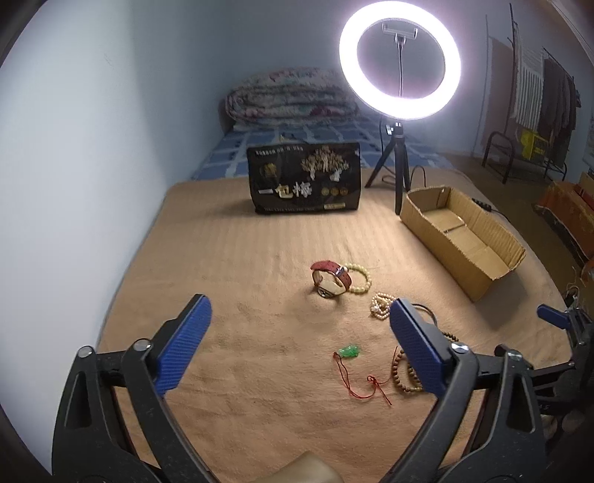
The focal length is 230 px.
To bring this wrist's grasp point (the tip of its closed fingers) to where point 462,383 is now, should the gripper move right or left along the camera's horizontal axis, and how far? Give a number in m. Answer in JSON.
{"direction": "right", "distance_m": 0.050}

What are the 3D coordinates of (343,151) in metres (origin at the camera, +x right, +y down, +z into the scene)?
(0.095, -0.171, 0.443)

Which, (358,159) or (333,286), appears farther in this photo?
(358,159)

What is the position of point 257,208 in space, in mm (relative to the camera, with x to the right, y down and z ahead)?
(-90, -58, 510)

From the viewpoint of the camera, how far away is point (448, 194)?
0.471 metres

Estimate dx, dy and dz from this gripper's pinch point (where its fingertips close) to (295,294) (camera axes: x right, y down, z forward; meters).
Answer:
(-0.003, 0.057, 0.212)

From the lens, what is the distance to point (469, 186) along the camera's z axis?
0.596 m

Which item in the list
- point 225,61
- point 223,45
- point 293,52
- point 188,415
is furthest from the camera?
point 293,52

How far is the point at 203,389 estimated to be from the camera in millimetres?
228

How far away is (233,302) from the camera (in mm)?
335

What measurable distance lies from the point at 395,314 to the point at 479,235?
1.557 feet

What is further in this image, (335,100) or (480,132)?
(480,132)

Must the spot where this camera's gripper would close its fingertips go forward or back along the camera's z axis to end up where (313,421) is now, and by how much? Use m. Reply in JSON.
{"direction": "forward", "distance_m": 0.070}

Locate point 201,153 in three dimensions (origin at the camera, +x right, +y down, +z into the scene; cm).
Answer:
(-39.4, -33.0, 83.5)

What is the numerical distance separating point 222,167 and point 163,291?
557 mm

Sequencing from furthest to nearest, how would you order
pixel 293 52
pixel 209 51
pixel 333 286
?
pixel 293 52 → pixel 209 51 → pixel 333 286

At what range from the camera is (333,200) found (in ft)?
1.590

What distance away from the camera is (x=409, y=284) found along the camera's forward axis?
0.340 m

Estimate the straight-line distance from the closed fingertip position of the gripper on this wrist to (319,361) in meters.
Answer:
0.185

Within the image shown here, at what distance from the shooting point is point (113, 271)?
1.145ft

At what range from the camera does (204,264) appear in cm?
39.6

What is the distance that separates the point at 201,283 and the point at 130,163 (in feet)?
1.110

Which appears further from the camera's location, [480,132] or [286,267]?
[480,132]

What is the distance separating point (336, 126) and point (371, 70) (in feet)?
2.661

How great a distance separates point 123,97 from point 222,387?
0.598 metres

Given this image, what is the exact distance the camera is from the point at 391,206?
0.514 meters

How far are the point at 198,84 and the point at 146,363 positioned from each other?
1.017m
